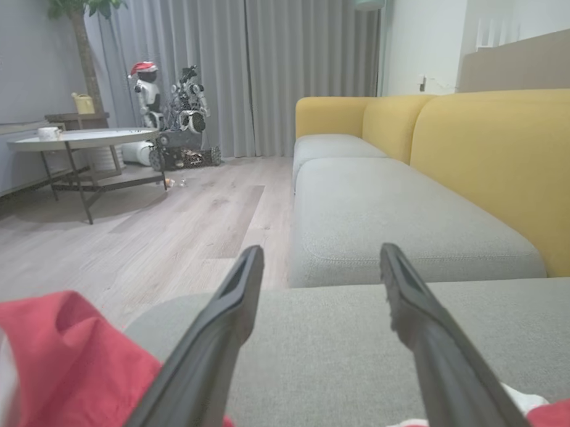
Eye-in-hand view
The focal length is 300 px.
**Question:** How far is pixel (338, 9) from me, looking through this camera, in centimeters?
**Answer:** Its depth is about 320.8 cm.

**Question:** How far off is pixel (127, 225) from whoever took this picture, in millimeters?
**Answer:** Somewhere near 1725 mm.

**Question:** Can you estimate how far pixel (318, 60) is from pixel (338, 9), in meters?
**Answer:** My estimate is 0.533 m.

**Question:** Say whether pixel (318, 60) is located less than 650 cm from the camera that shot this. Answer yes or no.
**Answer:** yes

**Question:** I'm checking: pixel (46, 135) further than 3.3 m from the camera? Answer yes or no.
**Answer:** no

